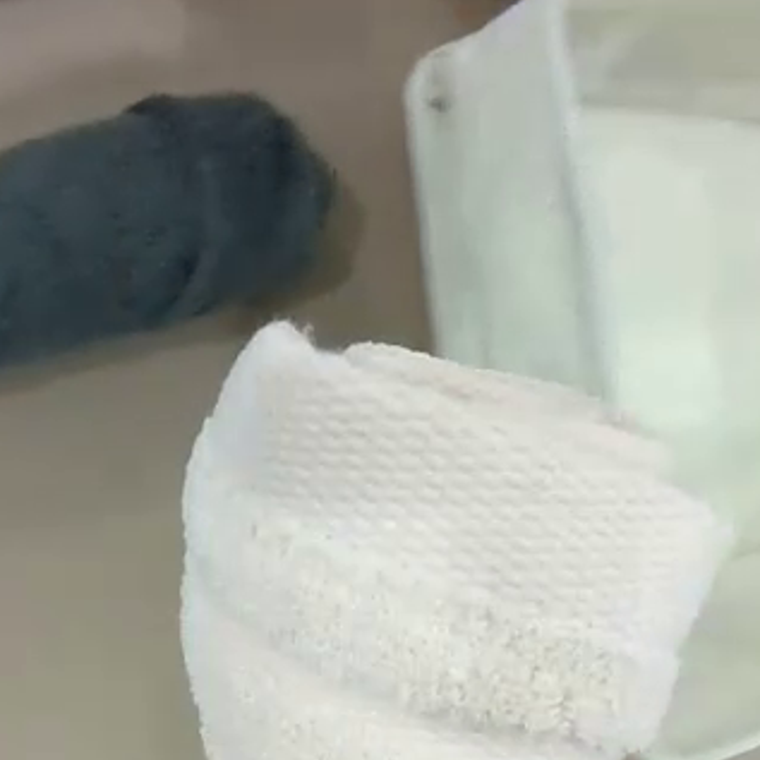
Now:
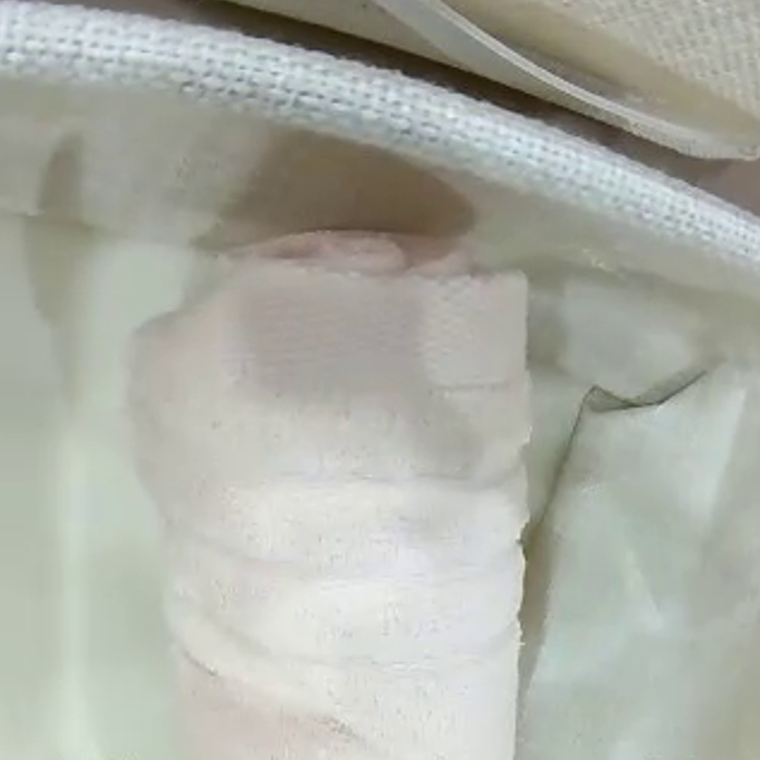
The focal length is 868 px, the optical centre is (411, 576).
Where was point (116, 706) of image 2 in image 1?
[630, 380]
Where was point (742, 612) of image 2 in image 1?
out of view
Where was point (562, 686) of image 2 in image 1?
out of view
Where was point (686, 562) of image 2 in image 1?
out of view
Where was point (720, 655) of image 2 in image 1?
out of view
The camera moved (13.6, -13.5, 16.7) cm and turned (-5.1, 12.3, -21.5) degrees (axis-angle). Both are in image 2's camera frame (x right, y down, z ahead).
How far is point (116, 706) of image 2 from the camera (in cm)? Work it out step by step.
Match in image 1: (630, 380)
Lens distortion: too large to triangulate
Estimated depth ≈ 23.5 cm
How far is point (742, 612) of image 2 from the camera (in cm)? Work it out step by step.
Match in image 1: out of view, so can't triangulate
Estimated depth ≈ 21.0 cm
